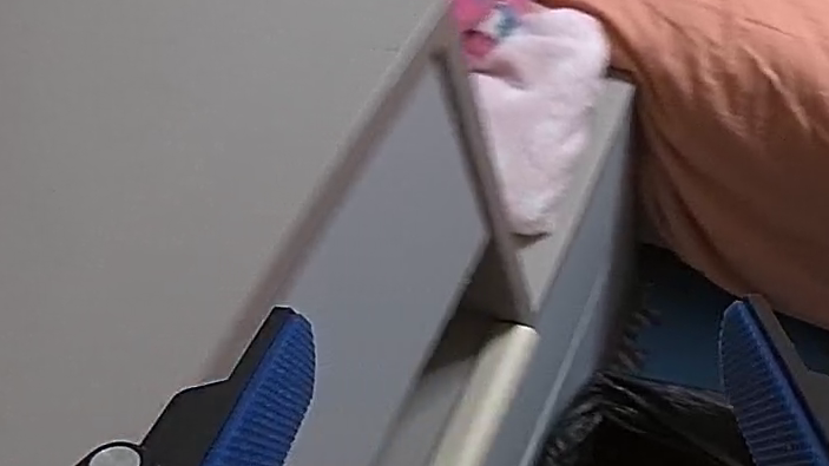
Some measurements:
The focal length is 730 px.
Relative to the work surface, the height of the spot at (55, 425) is 0cm.
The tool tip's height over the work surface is 8cm.
